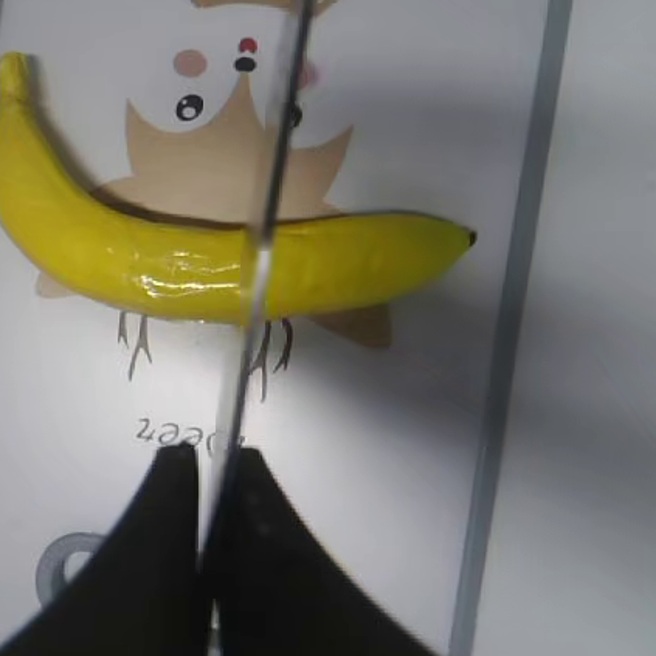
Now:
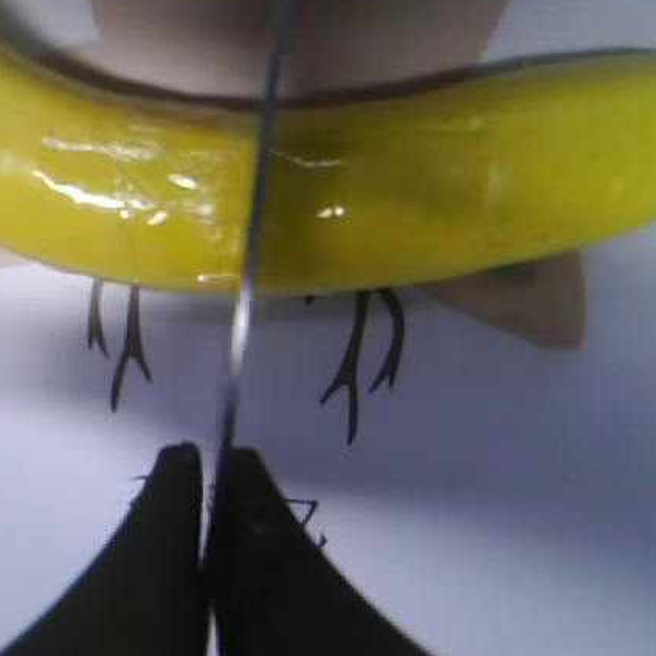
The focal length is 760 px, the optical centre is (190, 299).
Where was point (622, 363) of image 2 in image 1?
[416, 359]
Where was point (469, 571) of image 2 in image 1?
[331, 481]
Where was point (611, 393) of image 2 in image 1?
[411, 376]
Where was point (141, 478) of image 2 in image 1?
[144, 418]
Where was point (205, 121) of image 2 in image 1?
[171, 219]
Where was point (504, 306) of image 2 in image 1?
[348, 324]
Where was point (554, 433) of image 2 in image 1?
[379, 399]
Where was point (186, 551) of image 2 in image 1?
on the gripper
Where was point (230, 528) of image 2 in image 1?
on the gripper
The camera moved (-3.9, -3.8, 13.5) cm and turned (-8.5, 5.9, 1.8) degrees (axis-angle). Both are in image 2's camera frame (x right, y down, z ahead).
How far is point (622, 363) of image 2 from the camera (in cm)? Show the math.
Match in image 1: (416, 359)
Lens distortion: small
Corrected for the turn = (416, 359) rotated by (8.5, -5.9, -1.8) degrees = (333, 240)
Shift in x = 333 - 622 = -289 px
Pixels from centre = 333 - 190 = 143 px
Depth = (focal length × move right - pixels from centre × move ahead) / shift = (760 × (-3.9) - 143 × 13.5) / (-289) = (-2964 - 1930.5) / (-289) = -4894.5 / (-289) = 16.9 cm
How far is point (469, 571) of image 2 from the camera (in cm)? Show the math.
Match in image 1: (331, 481)
Lens distortion: small
Corrected for the turn = (331, 481) rotated by (8.5, -5.9, -1.8) degrees = (253, 360)
Shift in x = 253 - 469 = -216 px
Pixels from centre = 253 - 190 = 63 px
Depth = (focal length × move right - pixels from centre × move ahead) / shift = (760 × (-3.9) - 63 × 13.5) / (-216) = (-2964 - 850.5) / (-216) = -3814.5 / (-216) = 17.7 cm
